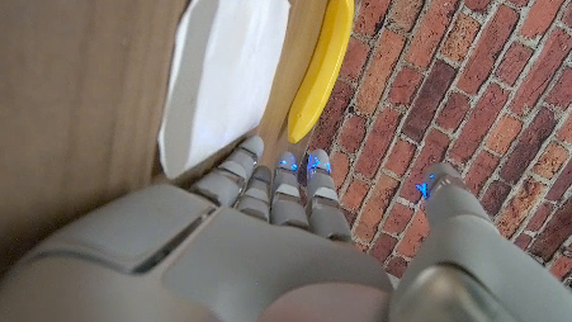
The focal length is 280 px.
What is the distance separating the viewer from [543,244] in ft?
2.235

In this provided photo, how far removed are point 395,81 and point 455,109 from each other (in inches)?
6.34

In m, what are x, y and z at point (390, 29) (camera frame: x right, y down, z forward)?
(0.241, -0.279, 0.619)

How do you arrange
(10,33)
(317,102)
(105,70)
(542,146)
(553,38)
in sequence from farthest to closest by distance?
(542,146) → (553,38) → (317,102) → (105,70) → (10,33)

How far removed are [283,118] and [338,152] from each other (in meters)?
0.454

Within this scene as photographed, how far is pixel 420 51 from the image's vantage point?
614mm

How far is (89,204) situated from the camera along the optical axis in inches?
3.39

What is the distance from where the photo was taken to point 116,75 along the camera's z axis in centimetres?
7.7

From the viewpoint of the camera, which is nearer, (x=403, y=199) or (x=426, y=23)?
(x=426, y=23)

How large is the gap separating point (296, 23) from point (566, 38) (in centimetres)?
70.7

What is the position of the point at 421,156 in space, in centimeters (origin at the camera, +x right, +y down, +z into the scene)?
(35.1, -1.1, 68.1)

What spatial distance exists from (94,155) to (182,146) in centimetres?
3.6

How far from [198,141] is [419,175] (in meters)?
0.691

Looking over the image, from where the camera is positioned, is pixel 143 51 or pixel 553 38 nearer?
pixel 143 51

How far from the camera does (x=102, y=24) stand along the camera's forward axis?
68mm

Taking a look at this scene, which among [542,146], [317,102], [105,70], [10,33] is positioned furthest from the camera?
[542,146]

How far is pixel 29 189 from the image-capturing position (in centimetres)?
6.8

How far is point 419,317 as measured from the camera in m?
0.052

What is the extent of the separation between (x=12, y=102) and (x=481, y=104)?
0.767 m

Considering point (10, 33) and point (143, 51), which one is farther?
point (143, 51)

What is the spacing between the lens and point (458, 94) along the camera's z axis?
2.033 ft

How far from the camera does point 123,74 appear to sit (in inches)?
3.11

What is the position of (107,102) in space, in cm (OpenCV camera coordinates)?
(-4.4, -1.4, 7.7)
